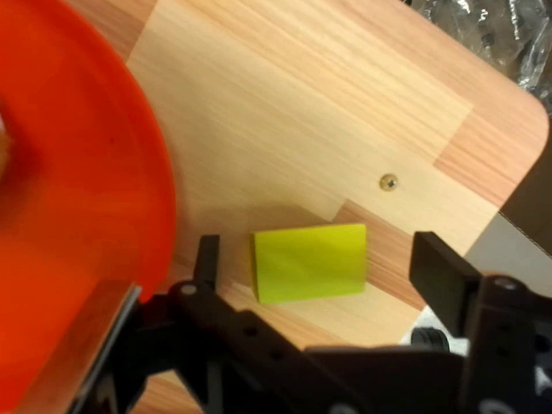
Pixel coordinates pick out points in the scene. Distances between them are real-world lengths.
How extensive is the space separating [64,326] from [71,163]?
0.251 feet

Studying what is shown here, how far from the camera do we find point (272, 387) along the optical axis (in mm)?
76

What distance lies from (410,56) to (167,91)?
101mm

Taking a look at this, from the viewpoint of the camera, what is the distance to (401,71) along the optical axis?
0.180 metres

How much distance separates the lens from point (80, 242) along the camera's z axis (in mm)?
179

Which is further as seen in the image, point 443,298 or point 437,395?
point 443,298

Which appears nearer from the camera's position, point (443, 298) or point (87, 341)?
point (87, 341)

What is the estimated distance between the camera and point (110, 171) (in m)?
0.171

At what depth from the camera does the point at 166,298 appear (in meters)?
0.115

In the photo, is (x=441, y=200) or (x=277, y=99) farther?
(x=441, y=200)

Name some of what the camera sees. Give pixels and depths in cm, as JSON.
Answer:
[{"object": "screw", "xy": [388, 183], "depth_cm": 19.3}, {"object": "plate", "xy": [71, 259], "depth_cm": 18.0}, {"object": "block", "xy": [309, 263], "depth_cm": 17.6}]

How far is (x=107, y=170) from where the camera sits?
0.560 ft

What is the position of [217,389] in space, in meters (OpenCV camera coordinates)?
(-0.014, 0.044, 0.100)

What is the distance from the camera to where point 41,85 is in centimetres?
15.8

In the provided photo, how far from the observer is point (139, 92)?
150 millimetres

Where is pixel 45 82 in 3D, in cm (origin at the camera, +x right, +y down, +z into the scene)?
(-8.9, -4.8, 15.8)

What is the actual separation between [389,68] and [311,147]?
0.148ft

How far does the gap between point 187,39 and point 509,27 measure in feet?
2.379
